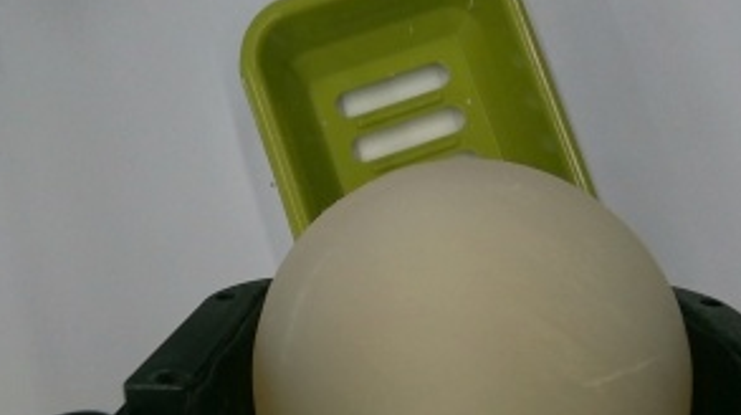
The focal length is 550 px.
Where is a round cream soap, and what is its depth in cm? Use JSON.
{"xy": [474, 363], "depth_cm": 7.2}
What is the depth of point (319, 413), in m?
0.076
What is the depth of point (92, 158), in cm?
21.1
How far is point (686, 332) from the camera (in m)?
0.084
